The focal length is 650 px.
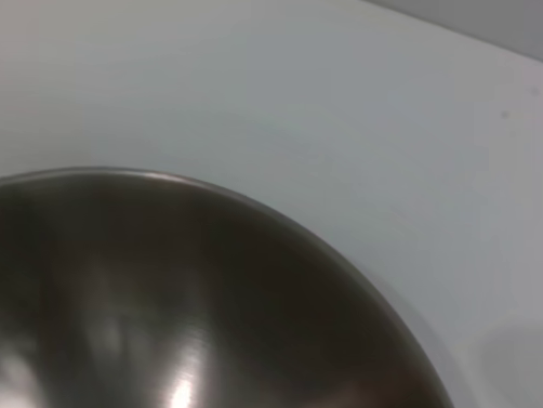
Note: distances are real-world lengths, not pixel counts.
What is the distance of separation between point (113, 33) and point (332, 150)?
0.128 meters

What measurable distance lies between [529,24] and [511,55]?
1.7 cm

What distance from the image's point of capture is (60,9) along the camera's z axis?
34.0 centimetres

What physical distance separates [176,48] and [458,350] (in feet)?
0.649

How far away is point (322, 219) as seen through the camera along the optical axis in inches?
11.45

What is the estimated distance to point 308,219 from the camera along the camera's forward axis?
29.0 cm

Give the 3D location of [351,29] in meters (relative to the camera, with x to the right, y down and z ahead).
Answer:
(0.042, -0.092, 0.353)

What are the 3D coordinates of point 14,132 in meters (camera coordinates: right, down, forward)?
(-0.117, -0.032, 0.298)

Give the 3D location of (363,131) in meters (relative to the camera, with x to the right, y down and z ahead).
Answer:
(0.044, -0.035, 0.318)

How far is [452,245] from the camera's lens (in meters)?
0.290

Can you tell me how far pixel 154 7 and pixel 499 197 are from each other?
0.652ft

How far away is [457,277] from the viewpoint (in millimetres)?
281

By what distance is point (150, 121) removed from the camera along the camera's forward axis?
310 millimetres

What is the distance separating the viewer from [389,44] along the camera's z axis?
34.9cm

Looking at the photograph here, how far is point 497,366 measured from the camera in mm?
259

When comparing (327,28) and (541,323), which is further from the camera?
(327,28)

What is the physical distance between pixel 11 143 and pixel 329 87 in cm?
15.4

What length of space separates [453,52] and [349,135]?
0.261 feet

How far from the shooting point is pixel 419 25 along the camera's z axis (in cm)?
35.7
